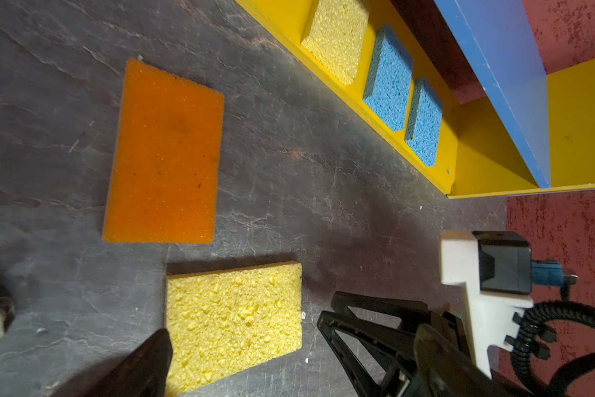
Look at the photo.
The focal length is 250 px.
Q: How much should the claw move across and up or down to aim at the orange sponge located at <161, 203>? Reply in plain English.
A: Depth aside, aligning with the orange sponge located at <161, 203> needs a move of 92 mm left and 8 mm up.
Q: left/right distance from the fingertips to the blue sponge located at <387, 91>
Reply in plain English.
A: Seen from the wrist camera, the blue sponge located at <387, 91> is offset from the fingertips by 128 mm right.
Q: Find the gripper-frame vertical offset from the pointing axis to the blue sponge located at <387, 91>. Reply in plain English.
A: For the arm to point straight at the blue sponge located at <387, 91>, its up/down shift in the gripper's own frame is 60 mm up.
Q: How far are the gripper fingertips from the yellow sponge located at <234, 313>? Reply in plain English.
A: Distance from the fingertips to the yellow sponge located at <234, 313>: 124 mm.
Q: Along the gripper's axis, how far is the orange sponge located at <161, 203> ahead of the jaws? Reply in plain English.
A: Along the tool axis, the orange sponge located at <161, 203> sits beyond the tool tip by 89 mm.
Q: if the hand moves 200 mm straight ahead, does it still fall short of the blue sponge located at <387, 91>
A: yep
